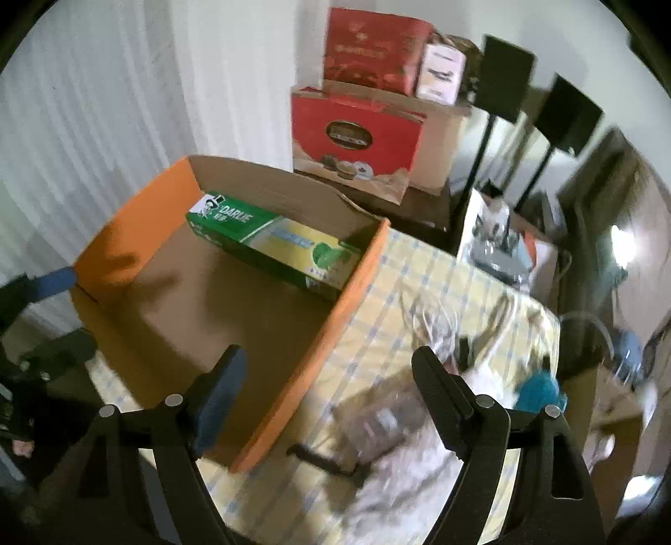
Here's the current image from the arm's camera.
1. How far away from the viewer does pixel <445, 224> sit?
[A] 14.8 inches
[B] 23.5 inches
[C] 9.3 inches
B
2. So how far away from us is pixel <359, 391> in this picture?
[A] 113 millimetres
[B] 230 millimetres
B
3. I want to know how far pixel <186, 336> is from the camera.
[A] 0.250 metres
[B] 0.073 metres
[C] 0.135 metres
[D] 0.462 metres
A
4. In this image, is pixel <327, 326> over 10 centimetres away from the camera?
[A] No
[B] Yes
B
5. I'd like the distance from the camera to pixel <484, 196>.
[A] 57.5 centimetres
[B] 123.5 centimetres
A
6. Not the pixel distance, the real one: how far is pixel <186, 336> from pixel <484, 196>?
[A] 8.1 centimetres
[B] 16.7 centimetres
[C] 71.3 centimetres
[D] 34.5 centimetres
C
